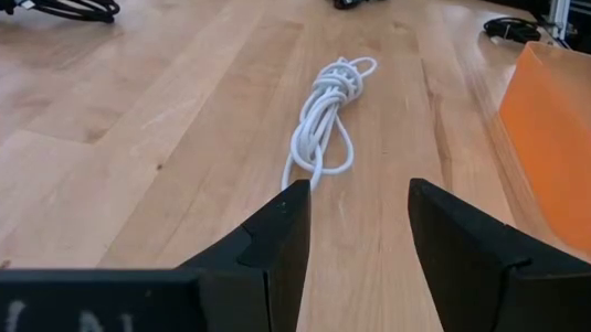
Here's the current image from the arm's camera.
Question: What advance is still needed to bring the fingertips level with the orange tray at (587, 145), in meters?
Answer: 0.111 m.

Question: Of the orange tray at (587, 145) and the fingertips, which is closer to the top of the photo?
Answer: The orange tray at (587, 145) is closer to the top edge than the fingertips.

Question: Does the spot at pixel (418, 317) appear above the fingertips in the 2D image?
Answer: No.

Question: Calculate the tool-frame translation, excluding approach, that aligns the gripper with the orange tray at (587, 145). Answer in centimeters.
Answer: Shift 15.4 cm right and 2.5 cm down.

